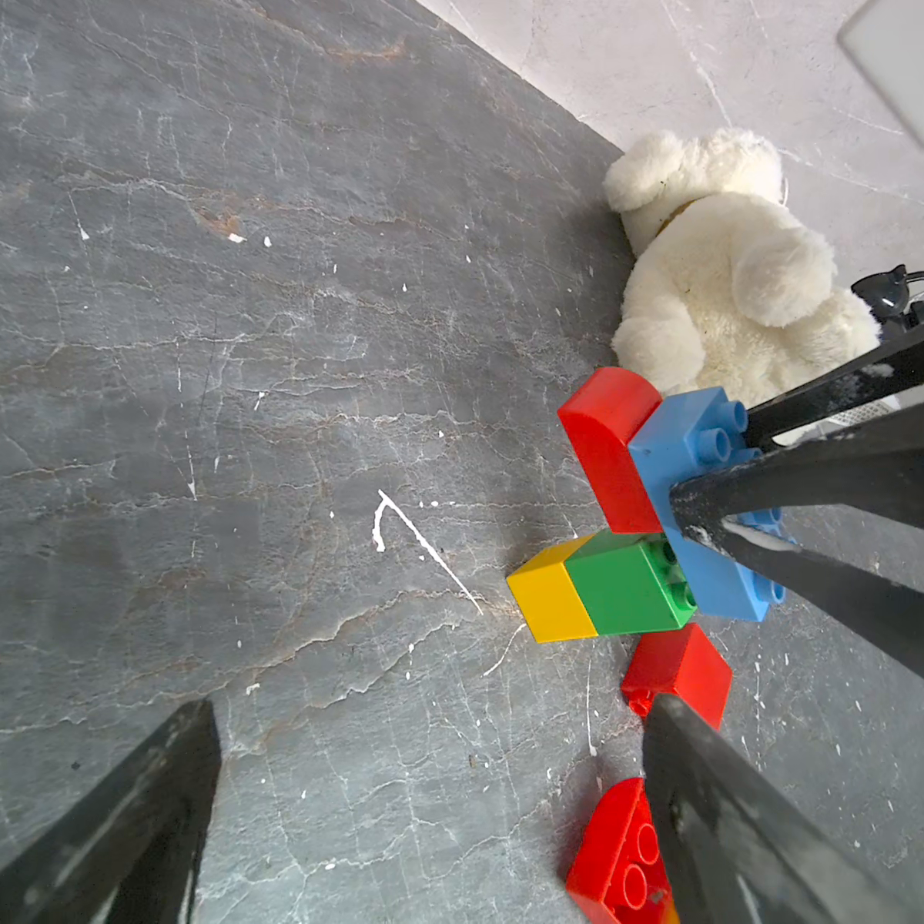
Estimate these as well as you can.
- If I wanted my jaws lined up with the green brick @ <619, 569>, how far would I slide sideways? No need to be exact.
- It's 3 inches to the right.
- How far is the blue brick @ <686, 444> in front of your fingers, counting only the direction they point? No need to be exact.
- I'd say 3 inches.
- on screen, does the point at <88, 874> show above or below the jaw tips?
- In the frame, the point at <88, 874> is below the jaw tips.
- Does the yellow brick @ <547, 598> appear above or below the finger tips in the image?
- The yellow brick @ <547, 598> appears above the finger tips in the image.
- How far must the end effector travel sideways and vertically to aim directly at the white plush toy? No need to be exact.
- Needs 7 inches to the right and 1 inch up to point at the white plush toy.
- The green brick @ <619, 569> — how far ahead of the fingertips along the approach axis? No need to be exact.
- About 4 inches along the axis.
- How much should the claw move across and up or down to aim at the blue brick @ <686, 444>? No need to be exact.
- Needs 3 inches to the right and 1 inch up to point at the blue brick @ <686, 444>.
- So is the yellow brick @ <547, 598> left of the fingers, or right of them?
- Easy: right.
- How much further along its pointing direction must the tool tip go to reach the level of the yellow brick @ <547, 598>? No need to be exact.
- 4 inches along the approach axis.
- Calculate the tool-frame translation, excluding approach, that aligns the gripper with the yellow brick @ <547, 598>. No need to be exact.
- The alignment correction needed for the yellow brick @ <547, 598> in gripper coordinates is 2 inches to the right and 3 inches down.
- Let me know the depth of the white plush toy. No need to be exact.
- 11 inches from the camera.
